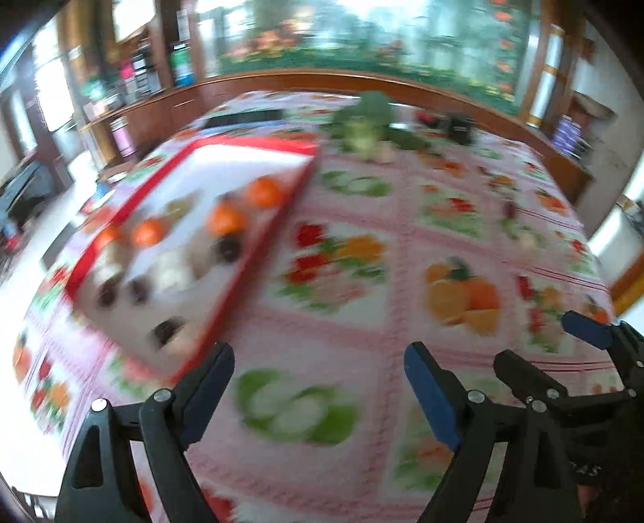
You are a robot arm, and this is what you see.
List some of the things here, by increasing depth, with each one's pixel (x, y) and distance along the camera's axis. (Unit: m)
1. orange fruit: [485, 322]; 0.182 m
2. orange fruit: [447, 300]; 0.195 m
3. orange fruit: [483, 294]; 0.198 m
4. orange fruit: [226, 218]; 0.208 m
5. orange fruit: [151, 231]; 0.209 m
6. orange fruit: [436, 272]; 0.211 m
7. orange fruit: [265, 192]; 0.232 m
8. red and white tray: [210, 168]; 0.301 m

